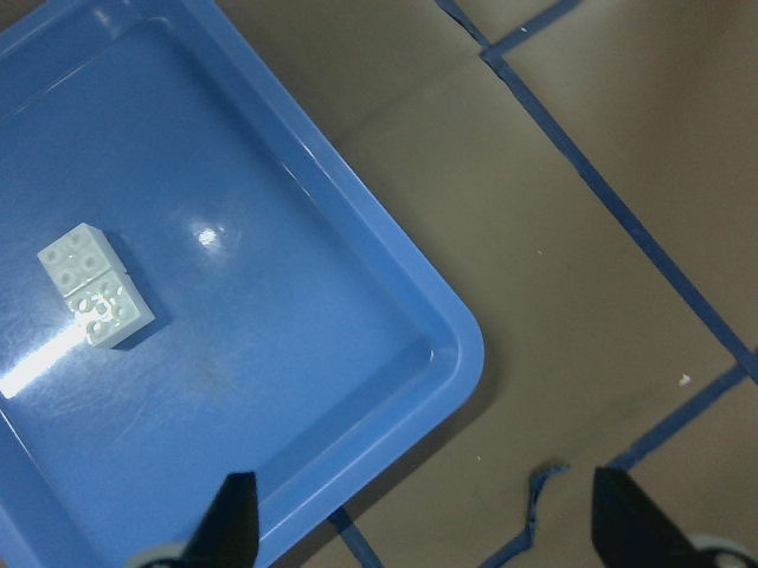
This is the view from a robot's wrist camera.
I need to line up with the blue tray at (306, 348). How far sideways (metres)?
left by 0.056 m
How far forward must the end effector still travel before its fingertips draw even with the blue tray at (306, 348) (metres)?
0.160 m
